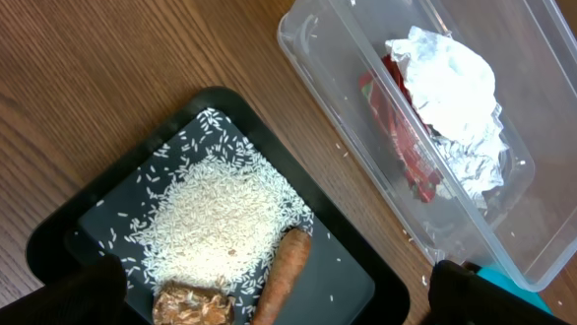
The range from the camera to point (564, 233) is 0.284 meters.
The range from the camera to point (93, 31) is 0.255 meters.
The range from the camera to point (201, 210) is 0.274 meters.
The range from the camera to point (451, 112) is 0.326 meters.
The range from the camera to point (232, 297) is 0.280 meters.
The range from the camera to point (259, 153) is 0.294 meters.
